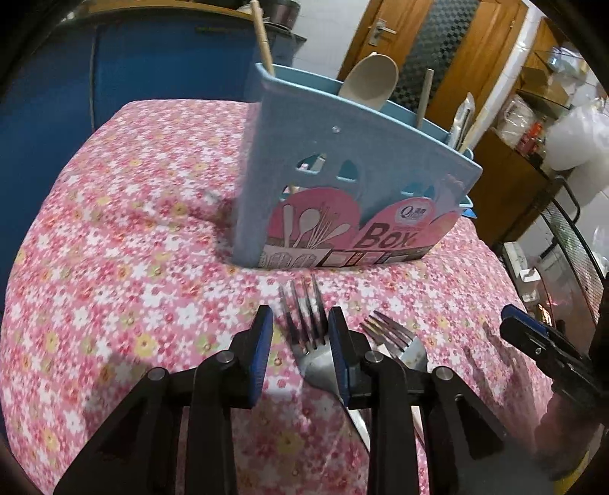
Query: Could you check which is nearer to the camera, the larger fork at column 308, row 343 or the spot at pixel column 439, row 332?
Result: The larger fork at column 308, row 343.
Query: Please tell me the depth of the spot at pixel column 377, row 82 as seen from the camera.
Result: 107 mm.
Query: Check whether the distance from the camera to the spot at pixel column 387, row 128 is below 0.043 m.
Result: No.
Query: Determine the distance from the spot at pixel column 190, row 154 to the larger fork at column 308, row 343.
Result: 203 mm.
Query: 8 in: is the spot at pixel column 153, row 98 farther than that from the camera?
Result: Yes.
